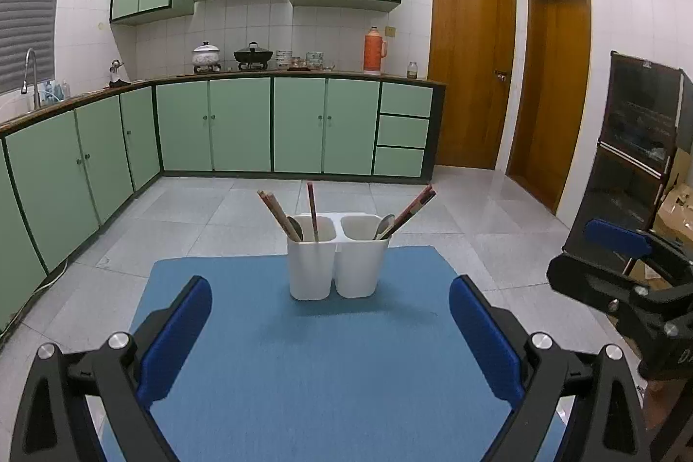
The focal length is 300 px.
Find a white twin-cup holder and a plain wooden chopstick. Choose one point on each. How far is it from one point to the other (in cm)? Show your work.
White twin-cup holder: pixel (346, 253), depth: about 42.6 cm
Plain wooden chopstick: pixel (268, 196), depth: about 33.9 cm
Gap in the image plane: about 12.5 cm
Depth gap = 42.6 - 33.9 = 8.7 cm
Distance = sqrt(gap in the image plane^2 + depth gap^2) = sqrt(12.5^2 + 8.7^2) = 15.2 cm
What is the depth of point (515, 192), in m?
2.27
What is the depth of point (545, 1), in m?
1.75
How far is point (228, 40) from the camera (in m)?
2.20
